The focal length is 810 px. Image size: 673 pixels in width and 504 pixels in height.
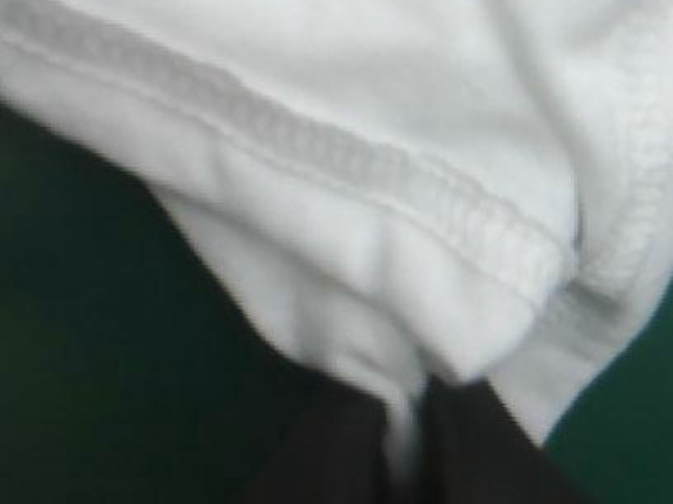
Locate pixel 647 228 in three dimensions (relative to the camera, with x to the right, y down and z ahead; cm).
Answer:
(4.1, -0.3, 10.6)

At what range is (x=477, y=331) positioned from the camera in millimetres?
100

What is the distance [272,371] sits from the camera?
4.54 inches

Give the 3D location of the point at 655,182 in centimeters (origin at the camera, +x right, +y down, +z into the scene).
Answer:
(4.2, -0.9, 10.4)

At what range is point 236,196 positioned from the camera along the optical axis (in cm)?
9.8

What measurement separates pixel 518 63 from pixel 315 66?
1.02 inches

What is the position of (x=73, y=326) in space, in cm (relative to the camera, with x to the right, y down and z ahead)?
(-3.3, 0.9, 10.8)

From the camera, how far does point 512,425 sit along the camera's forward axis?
9.0cm

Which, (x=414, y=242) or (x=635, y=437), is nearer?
(x=414, y=242)

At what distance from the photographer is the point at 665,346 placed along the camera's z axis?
0.124 meters

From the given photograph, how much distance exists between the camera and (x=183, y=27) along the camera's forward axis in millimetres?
93

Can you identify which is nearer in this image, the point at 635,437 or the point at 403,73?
the point at 403,73

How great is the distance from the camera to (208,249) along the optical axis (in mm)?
103

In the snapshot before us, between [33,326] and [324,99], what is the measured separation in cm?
4.6

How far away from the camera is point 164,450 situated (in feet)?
0.386

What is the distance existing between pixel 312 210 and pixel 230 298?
0.063 feet

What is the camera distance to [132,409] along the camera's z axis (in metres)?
0.114

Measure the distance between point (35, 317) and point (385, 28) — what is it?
5.6 cm

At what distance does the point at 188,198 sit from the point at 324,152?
0.017 metres
